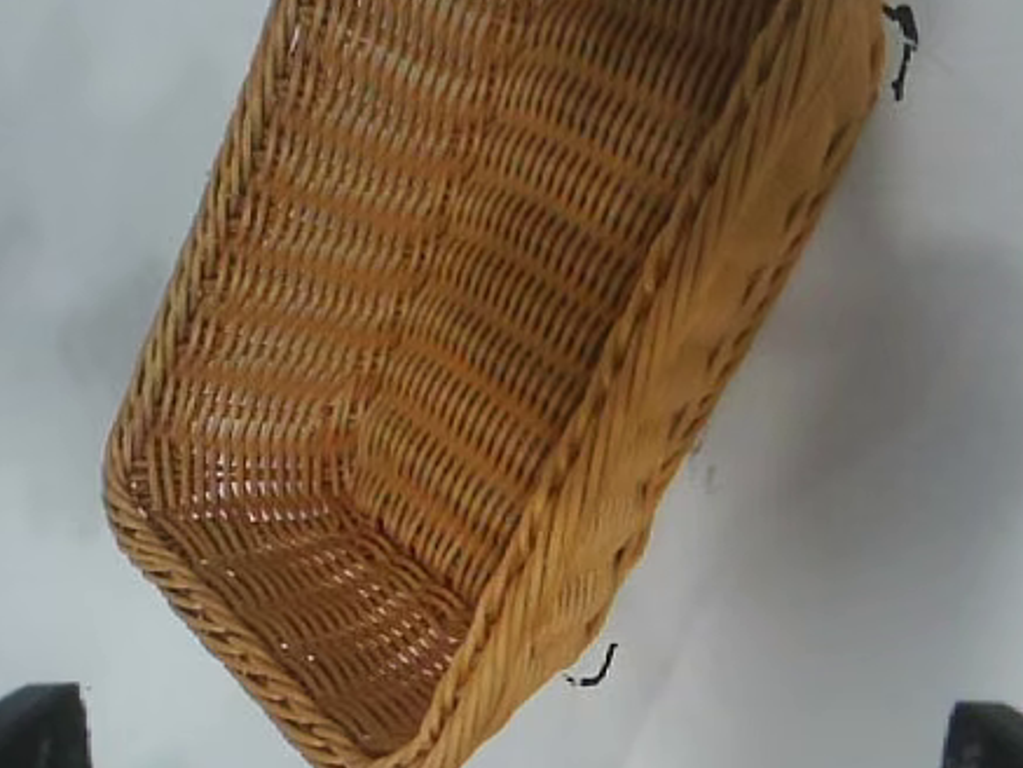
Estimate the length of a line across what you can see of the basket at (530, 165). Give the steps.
Real size ≈ 17.2 cm
Edge pixels: (201, 213), (712, 404)
Size in the image = √((712 - 201)² + (404 - 213)²) = 546 px
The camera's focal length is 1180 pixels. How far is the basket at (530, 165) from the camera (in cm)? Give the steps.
Depth = focal length × real size / size in the image = 1180 × 17.2 / 546 = 37.2 cm
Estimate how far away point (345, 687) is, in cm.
35.0
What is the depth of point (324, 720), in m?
0.33
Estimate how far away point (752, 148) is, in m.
0.27
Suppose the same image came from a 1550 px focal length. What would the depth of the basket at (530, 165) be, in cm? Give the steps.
Depth = focal length × real size / size in the image = 1550 × 17.2 / 546 = 48.8 cm
